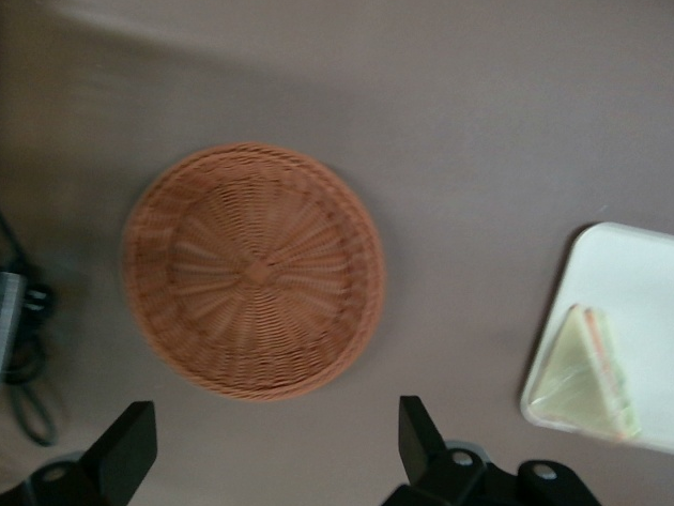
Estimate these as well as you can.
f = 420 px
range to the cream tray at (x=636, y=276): 19.4 in
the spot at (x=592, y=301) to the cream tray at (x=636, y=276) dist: 2.3 in
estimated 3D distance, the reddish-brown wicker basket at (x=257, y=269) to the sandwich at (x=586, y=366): 16.9 in
